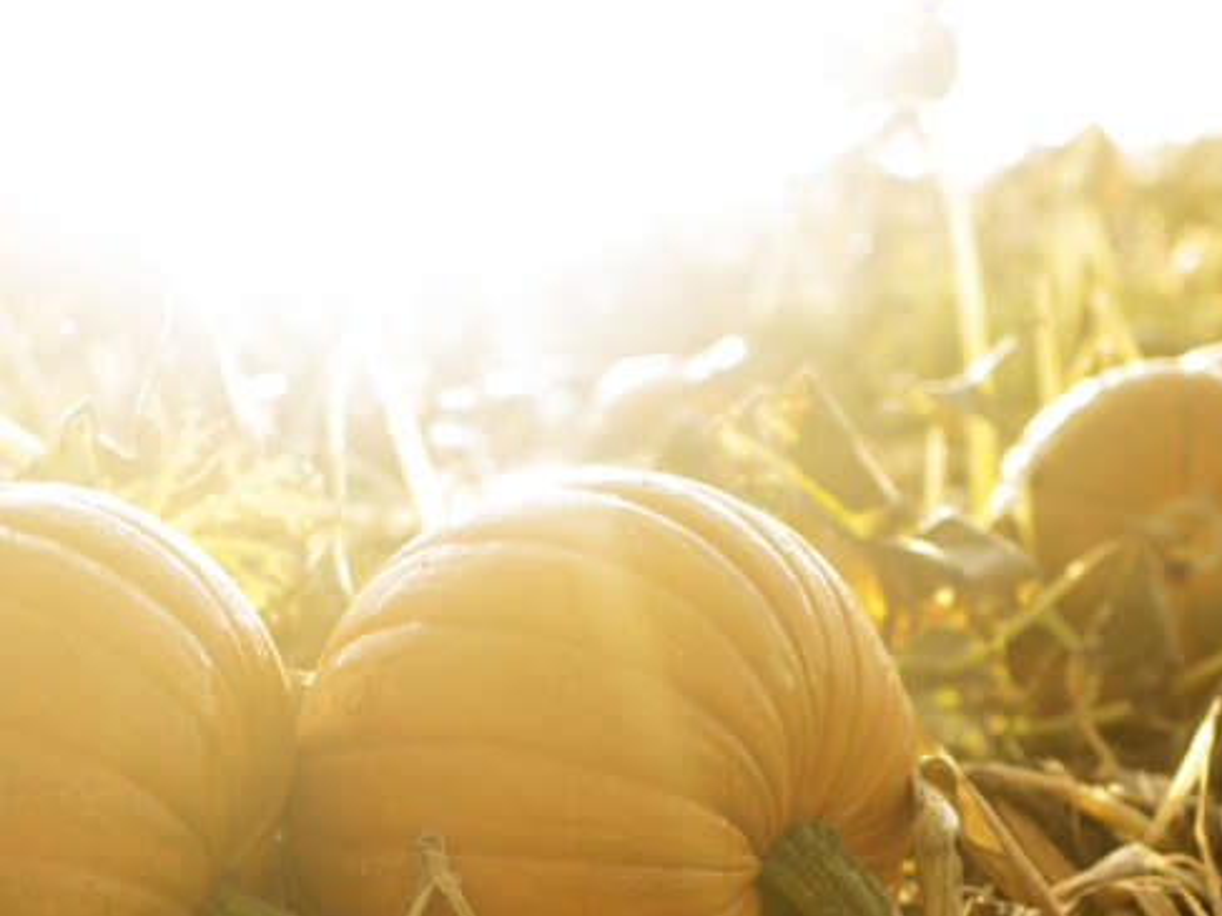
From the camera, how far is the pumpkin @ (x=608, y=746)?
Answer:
45.3 inches
